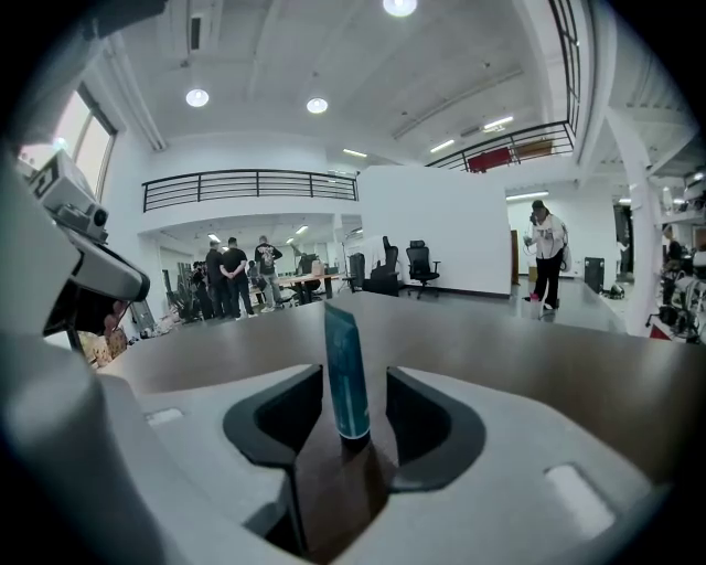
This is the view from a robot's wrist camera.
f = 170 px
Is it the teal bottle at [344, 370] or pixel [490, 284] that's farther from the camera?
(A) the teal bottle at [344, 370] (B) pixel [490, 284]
(B)
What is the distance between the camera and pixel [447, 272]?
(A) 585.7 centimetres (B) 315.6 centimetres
(B)
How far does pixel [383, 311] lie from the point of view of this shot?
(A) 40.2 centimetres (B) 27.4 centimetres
(A)
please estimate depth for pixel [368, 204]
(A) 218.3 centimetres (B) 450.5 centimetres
(B)
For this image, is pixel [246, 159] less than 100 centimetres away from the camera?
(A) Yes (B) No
(B)
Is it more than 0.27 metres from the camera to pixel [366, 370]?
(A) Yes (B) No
(B)
